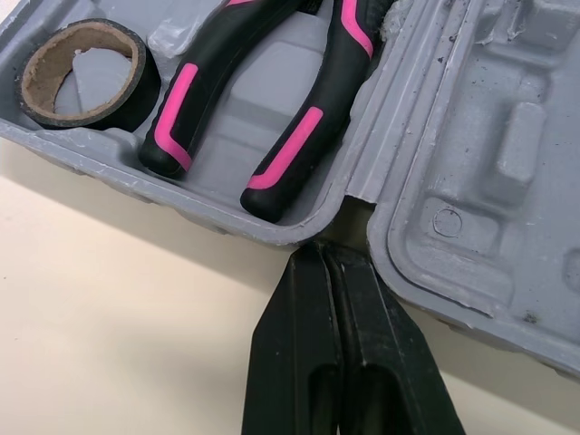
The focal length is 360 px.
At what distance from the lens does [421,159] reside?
0.085 meters

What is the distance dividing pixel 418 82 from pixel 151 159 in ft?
0.240

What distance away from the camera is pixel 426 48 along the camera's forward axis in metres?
0.097

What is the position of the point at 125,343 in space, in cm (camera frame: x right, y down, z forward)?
(-4.6, 3.5, 9.8)

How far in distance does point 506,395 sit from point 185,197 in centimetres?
9.4

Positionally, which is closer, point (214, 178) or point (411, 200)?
point (411, 200)

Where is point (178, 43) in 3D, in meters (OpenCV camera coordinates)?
(-0.035, -0.054, 0.108)

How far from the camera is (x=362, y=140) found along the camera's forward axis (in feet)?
0.293

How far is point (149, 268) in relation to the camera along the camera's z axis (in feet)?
0.342

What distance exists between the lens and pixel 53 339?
99 millimetres

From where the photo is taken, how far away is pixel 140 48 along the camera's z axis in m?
0.110

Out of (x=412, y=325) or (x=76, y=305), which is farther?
(x=76, y=305)

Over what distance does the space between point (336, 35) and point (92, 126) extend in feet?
0.249

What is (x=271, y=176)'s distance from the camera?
0.088 m

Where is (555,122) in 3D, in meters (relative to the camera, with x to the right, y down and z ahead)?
(0.078, -0.028, 0.105)

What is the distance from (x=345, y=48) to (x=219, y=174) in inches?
2.03

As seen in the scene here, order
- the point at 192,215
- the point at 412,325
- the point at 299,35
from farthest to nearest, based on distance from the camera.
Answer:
1. the point at 299,35
2. the point at 192,215
3. the point at 412,325

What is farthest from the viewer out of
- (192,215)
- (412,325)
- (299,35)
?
(299,35)

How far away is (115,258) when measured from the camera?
0.347ft

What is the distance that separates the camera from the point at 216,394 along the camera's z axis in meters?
0.093

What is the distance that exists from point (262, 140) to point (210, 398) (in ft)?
0.242
